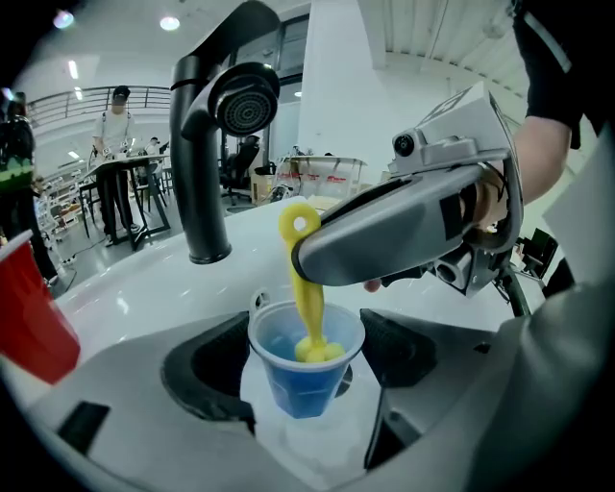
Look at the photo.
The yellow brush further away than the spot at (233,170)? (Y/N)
N.
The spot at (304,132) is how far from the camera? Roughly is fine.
That's 2.1 metres.
